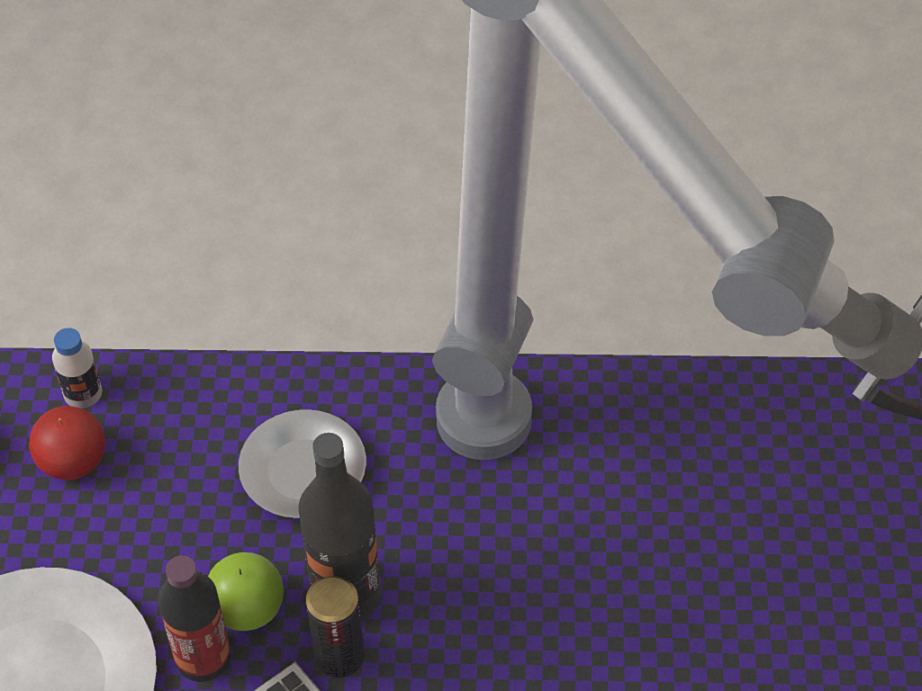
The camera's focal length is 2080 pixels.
the can at (335, 626) distance to camera (m)	2.11
proximity winner point (100, 393) vs the bottle at (339, 525)	bottle at (339, 525)
point (595, 414) camera range (m)	2.40
